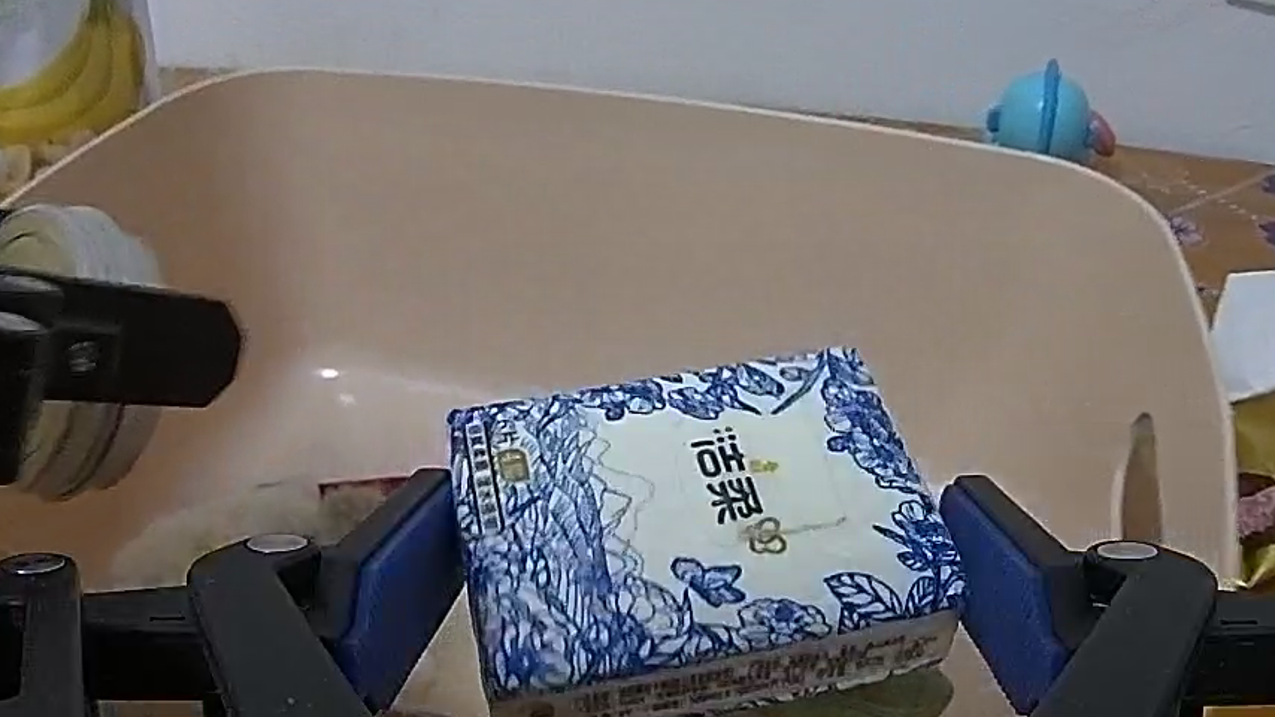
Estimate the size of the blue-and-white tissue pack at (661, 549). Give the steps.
True span ≈ 5.6 cm
Edges: (468, 583), (934, 502)
Apparent span = √((934 − 468)² + (583 − 502)²) = 473 px
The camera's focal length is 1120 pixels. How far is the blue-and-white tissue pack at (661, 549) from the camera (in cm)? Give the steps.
Distance from the camera = focal length × true span / apparent span = 1120 × 5.6 / 473 = 13.3 cm
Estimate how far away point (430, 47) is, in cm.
61.9
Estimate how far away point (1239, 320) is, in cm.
29.4
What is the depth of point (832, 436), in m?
0.138
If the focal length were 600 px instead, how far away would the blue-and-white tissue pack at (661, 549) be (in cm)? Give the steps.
Distance from the camera = focal length × true span / apparent span = 600 × 5.6 / 473 = 7.1 cm
